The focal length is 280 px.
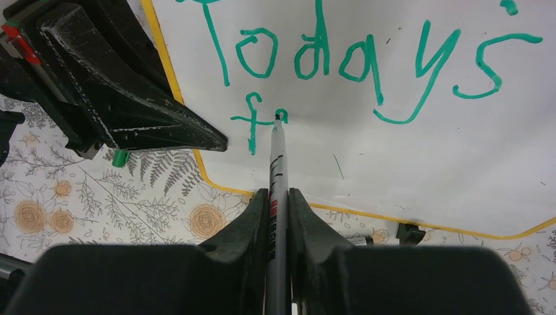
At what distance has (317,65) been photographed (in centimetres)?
14.9

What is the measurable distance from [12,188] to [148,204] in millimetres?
169

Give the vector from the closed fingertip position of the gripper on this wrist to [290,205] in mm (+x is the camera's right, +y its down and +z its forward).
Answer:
(5, 1, -26)

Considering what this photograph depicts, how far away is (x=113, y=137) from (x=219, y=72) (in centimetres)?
9.4

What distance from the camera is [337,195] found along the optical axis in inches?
10.01

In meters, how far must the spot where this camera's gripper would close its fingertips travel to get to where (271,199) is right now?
0.015

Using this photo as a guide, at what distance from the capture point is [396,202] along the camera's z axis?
0.246 m

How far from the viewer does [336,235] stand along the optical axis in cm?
8.9

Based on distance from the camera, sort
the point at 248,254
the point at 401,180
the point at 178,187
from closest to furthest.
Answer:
the point at 248,254 → the point at 401,180 → the point at 178,187

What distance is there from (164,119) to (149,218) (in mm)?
168

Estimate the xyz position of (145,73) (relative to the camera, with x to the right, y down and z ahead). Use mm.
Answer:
(-87, -56, 180)

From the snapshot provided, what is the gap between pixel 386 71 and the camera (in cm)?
14.5

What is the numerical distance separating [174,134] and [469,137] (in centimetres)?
19.6

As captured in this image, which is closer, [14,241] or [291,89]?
[291,89]

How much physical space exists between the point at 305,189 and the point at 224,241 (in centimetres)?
17.9

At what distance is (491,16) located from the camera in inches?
4.54

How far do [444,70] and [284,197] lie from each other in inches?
3.95

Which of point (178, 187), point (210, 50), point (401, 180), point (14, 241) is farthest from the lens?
point (14, 241)

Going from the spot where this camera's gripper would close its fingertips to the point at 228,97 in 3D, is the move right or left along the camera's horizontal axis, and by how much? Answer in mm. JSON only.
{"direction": "left", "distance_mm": 32}

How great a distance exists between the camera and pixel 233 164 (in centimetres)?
24.2

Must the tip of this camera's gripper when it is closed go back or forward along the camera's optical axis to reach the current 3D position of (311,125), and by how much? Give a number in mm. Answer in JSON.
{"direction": "forward", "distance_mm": 38}

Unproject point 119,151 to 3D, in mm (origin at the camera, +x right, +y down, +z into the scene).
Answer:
(-174, -9, 303)

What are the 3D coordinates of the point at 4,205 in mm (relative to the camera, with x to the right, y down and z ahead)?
(-328, 53, 333)

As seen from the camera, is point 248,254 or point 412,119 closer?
point 248,254

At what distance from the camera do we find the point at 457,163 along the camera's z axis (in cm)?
19.1

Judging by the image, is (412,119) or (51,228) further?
(51,228)

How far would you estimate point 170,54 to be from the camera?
16.0 centimetres
